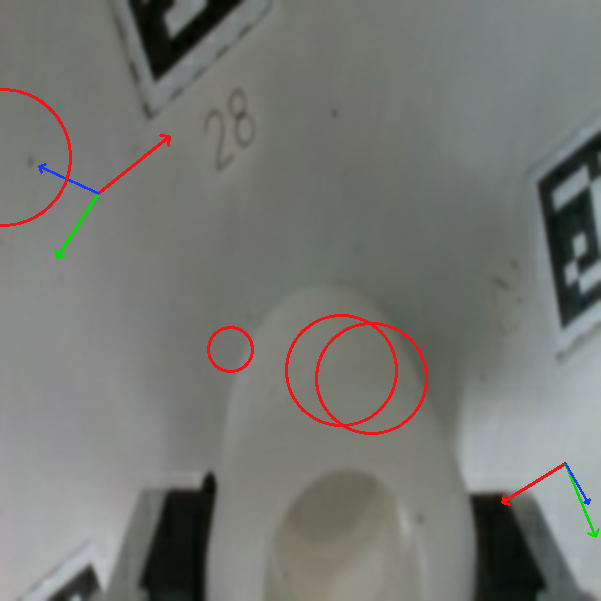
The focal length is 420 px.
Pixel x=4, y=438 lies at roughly 9.4 cm from the camera.
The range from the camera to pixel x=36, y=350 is 9.2 cm.
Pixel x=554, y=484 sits 10.7 cm from the camera.
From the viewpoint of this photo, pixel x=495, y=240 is 9.5 cm away.
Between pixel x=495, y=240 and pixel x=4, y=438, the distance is 11.2 cm.
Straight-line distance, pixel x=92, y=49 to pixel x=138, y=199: 1.8 cm.
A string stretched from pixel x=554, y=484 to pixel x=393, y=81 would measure 7.0 cm.
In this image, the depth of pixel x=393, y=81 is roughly 8.8 cm.
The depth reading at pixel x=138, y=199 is 8.8 cm.
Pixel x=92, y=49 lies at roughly 8.3 cm from the camera.
